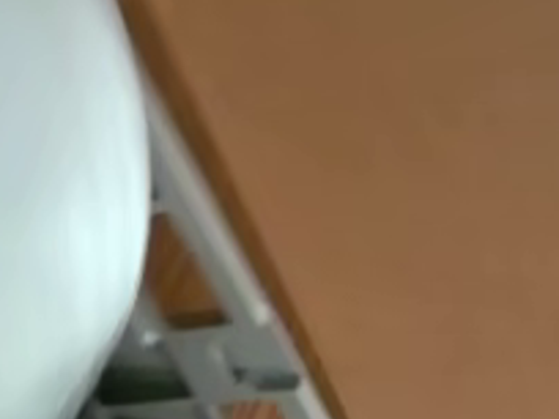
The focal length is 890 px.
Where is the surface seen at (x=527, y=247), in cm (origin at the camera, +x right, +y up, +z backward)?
(11.9, -1.9, -49.0)

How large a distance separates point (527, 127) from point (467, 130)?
2.6 cm

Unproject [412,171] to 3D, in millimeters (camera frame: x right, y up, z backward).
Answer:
(63, 19, -480)

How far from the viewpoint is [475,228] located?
0.492 metres

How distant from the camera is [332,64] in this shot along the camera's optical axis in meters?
0.454

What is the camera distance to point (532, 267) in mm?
497

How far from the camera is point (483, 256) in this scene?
50.0 centimetres

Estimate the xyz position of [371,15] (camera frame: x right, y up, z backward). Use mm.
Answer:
(39, 89, -433)

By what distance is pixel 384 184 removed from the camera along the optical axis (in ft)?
1.611

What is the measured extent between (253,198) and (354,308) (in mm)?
91

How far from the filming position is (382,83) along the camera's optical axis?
1.491 ft

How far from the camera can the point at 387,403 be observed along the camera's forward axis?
1.944 feet

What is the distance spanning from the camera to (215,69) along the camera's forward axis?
1.560 feet

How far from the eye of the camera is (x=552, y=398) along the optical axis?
1.792 feet
